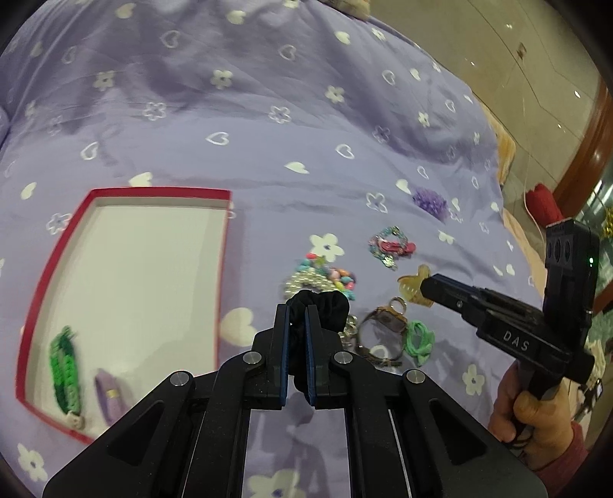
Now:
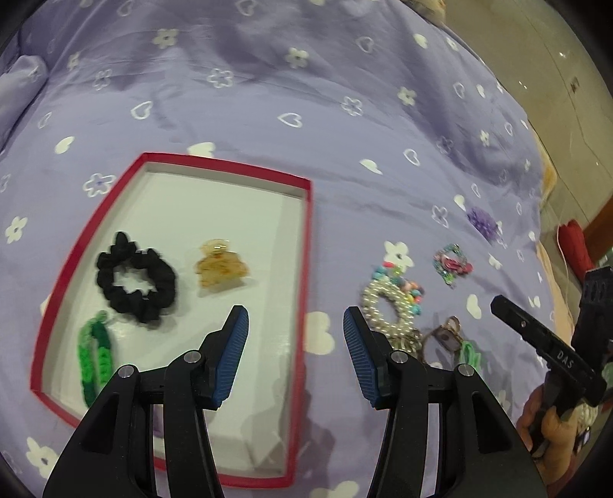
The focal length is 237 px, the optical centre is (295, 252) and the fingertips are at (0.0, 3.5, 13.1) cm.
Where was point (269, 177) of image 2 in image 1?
[196, 194]
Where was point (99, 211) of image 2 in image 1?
[59, 245]
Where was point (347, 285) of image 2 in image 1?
[269, 281]
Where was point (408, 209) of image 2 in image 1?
[338, 201]
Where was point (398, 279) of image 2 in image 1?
[324, 269]
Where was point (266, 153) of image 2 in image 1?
[195, 174]
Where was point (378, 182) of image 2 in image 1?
[303, 181]
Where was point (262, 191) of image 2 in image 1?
[191, 208]
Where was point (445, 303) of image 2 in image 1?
[386, 286]
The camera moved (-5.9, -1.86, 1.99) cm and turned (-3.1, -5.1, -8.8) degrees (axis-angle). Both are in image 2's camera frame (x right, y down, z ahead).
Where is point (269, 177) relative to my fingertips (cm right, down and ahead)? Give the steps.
Match in image 1: (196, 194)
Lens distortion: too large to triangulate
Depth ≈ 26.1 cm
Right of the camera ≈ -2.9 cm
Down from the camera ≈ -8.6 cm
From the fingertips = (right, down, depth) − fingertips = (-2.9, -8.6, 26.1) − (0.0, 3.5, 13.1) = (-2.9, -12.1, 13.0) cm
Between the fingers? no
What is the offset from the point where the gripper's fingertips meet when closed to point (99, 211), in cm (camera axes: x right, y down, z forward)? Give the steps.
Match in image 1: (59, 245)
Lens distortion: too large to triangulate
Depth ≈ 17.4 cm
Right of the camera ≈ -19.6 cm
Down from the camera ≈ -4.1 cm
From the fingertips = (right, down, depth) − fingertips = (-19.6, -4.1, 17.4) − (0.0, 3.5, 13.1) = (-19.6, -7.6, 4.3) cm
Between the fingers? no
